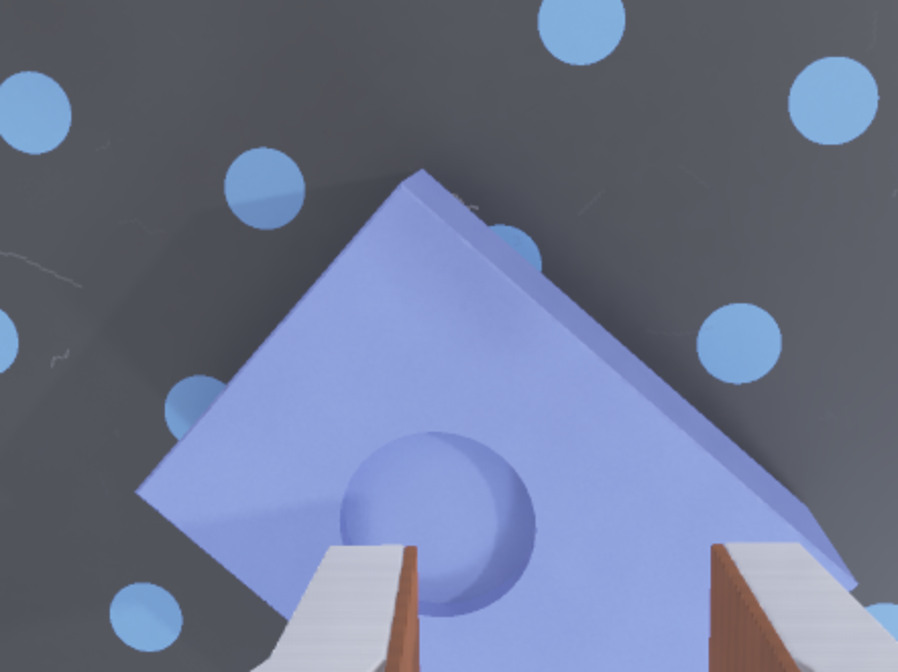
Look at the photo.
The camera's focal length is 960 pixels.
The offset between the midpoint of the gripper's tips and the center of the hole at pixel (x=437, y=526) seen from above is 19 millimeters.
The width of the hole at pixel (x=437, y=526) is 32 millimeters.
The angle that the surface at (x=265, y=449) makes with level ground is 0°.
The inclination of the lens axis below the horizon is 75°.
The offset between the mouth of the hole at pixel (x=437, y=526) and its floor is 4 millimeters.
